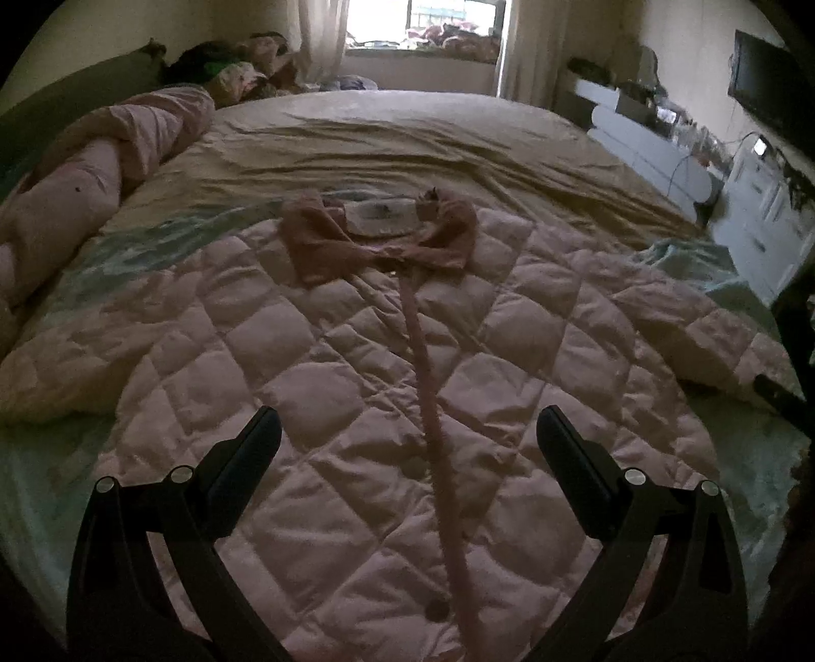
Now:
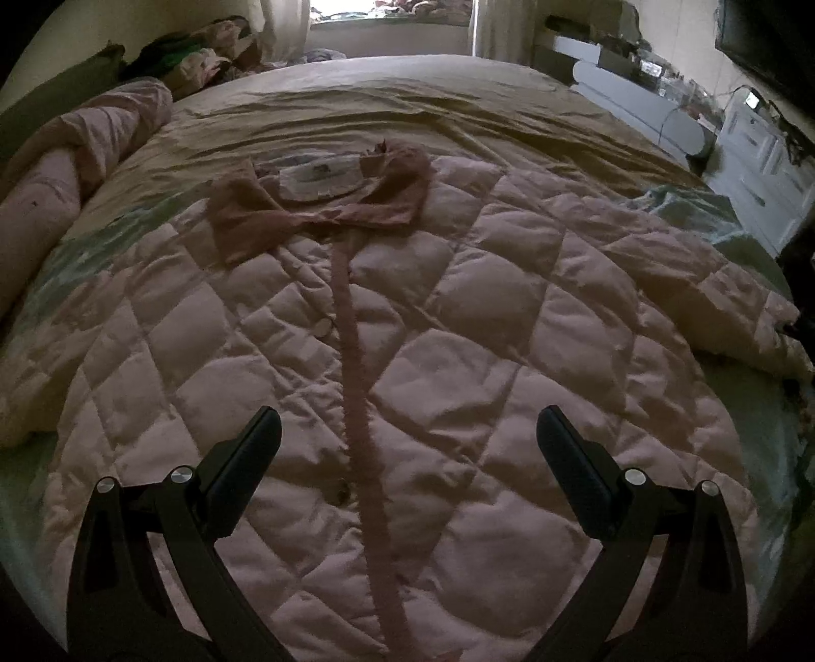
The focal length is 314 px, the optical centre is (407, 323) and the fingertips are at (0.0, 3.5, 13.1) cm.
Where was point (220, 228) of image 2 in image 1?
[296, 250]
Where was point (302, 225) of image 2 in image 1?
[374, 259]
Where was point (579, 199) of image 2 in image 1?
[594, 255]
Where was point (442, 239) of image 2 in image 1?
[487, 282]
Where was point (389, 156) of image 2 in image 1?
[443, 206]
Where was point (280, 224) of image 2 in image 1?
[353, 256]
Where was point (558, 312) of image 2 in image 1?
[574, 345]
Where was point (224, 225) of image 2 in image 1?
[300, 248]
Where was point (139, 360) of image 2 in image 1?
[219, 357]
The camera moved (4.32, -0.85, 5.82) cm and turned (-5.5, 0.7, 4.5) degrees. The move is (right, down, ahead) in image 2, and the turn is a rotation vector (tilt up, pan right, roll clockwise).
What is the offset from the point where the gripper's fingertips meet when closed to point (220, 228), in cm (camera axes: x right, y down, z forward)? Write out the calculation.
In image 1: (296, 250)
Lens distortion: too large to triangulate
Depth ~ 23.9 cm
Right of the camera ~ -17.0 cm
Down from the camera ~ -8.7 cm
From the fingertips = (right, down, depth) - fingertips = (-17.0, -8.7, 23.9) - (0.0, 3.5, 13.1) = (-17.0, -12.2, 10.8) cm
Between the fingers? no
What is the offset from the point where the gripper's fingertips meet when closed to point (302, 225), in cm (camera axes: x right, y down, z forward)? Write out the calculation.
In image 1: (374, 259)
Lens distortion: too large to triangulate
Depth ~ 24.8 cm
Right of the camera ~ -8.9 cm
Down from the camera ~ -8.4 cm
From the fingertips = (right, down, depth) - fingertips = (-8.9, -8.4, 24.8) - (0.0, 3.5, 13.1) = (-8.9, -11.9, 11.7) cm
Between the fingers? no
